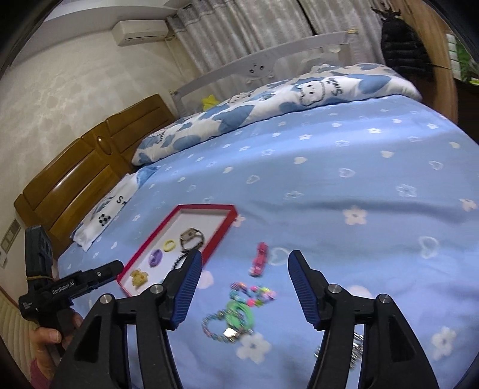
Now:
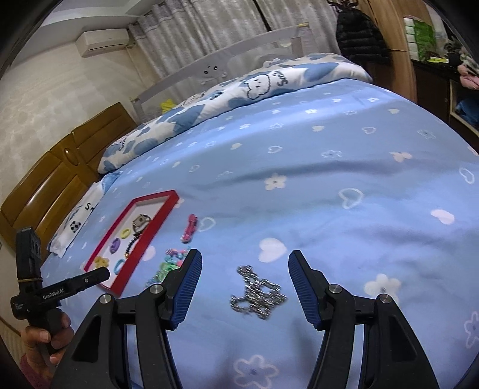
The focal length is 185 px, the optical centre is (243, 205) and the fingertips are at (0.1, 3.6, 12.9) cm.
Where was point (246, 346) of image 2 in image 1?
out of view
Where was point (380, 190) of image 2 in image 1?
[453, 242]
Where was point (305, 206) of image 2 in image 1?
[387, 250]
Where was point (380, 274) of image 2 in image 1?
[444, 326]
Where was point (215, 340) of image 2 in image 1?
out of view
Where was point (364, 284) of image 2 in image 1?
[432, 337]
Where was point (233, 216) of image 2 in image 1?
[310, 250]
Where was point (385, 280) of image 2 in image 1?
[447, 332]
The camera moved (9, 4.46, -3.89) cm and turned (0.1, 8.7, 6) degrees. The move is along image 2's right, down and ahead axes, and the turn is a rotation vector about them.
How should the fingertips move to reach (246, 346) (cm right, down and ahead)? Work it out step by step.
Match in image 1: out of view, so can't triangulate
Depth by eye ≈ 14.8 cm
Right of the camera ≈ 0.3 cm
Down from the camera ≈ 14.4 cm
From the fingertips = (right, down, depth) − fingertips = (0.3, 14.4, 14.8) − (0.1, 3.6, 12.9) = (0.2, 10.8, 1.9) cm
Between the fingers? no
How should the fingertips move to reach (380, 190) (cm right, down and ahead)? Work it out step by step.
Match in image 1: (453, 242)
Lens distortion: too large to triangulate
Depth by eye ≈ 21.7 cm
Right of the camera ≈ 20.4 cm
Down from the camera ≈ -2.2 cm
From the fingertips = (right, down, depth) − fingertips = (20.4, -2.2, 21.7) − (0.1, 3.6, 12.9) = (20.3, -5.8, 8.8) cm
Between the fingers? no
